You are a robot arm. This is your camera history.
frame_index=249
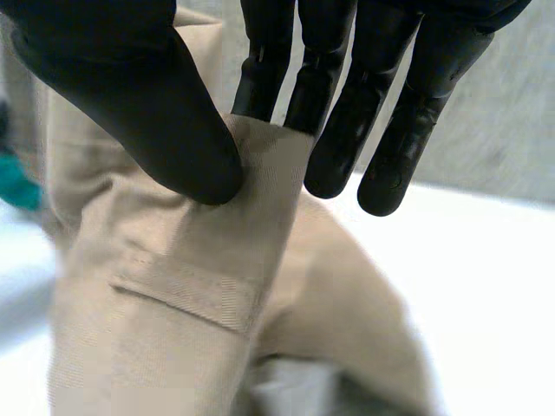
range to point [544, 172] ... 57 centimetres
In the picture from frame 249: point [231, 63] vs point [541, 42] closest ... Point [541, 42]
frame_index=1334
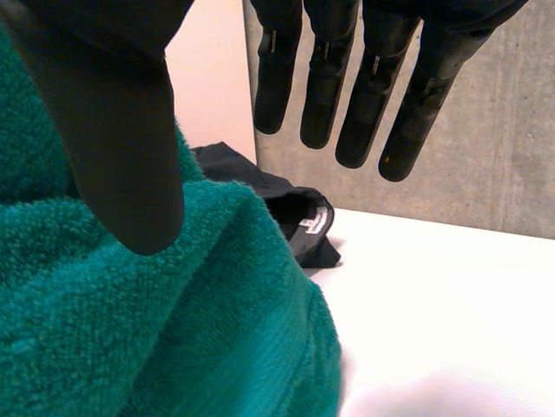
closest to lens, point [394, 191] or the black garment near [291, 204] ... The black garment near [291, 204]
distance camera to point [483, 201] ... 55 centimetres
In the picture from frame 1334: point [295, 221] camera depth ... 49 centimetres
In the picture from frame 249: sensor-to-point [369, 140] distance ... 70 centimetres
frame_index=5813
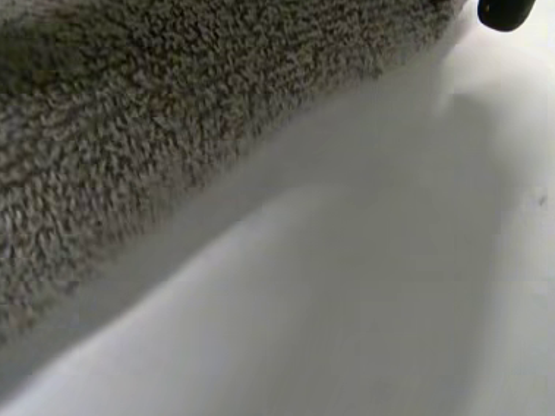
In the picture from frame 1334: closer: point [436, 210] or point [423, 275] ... Point [423, 275]
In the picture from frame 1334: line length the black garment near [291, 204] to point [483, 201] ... 32 centimetres
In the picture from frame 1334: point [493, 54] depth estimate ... 50 centimetres
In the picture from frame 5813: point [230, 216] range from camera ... 13 centimetres
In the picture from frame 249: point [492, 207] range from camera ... 58 centimetres
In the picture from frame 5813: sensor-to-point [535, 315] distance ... 12 centimetres
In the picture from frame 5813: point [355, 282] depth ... 12 centimetres
